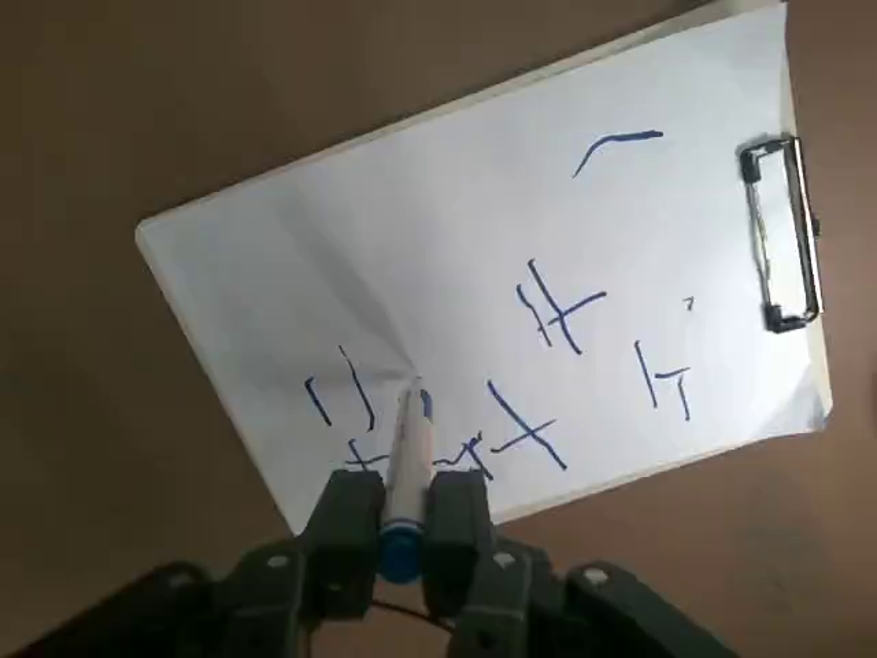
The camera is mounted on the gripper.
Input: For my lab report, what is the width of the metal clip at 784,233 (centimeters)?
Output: 3.2 centimetres
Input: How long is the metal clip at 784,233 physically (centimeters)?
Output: 9.7 centimetres
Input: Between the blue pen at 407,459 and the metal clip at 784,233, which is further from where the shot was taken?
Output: The metal clip
